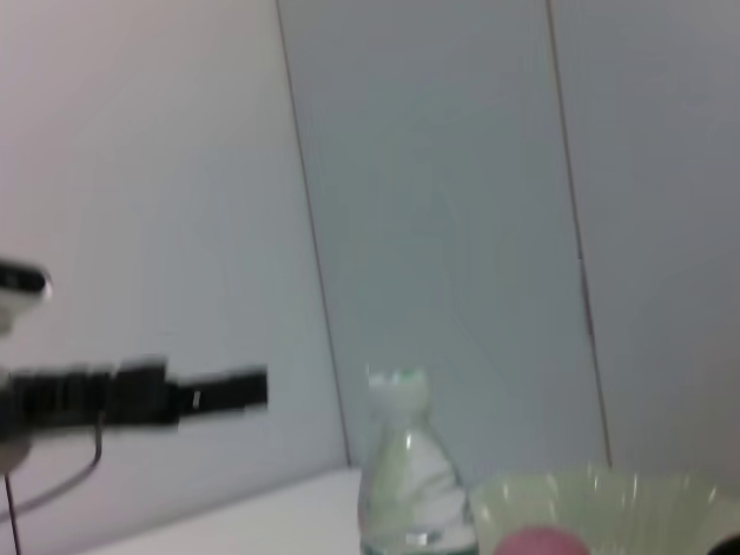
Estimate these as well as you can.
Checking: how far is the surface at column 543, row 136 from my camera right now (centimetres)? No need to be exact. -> ~60 cm
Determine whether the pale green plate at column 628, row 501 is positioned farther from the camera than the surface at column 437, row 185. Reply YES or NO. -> NO
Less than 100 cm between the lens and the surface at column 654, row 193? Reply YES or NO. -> YES
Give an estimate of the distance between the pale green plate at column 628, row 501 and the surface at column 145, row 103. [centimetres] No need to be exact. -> ~62 cm
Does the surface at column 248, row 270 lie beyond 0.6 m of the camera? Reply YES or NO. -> YES
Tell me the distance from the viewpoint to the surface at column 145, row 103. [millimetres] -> ~792 mm
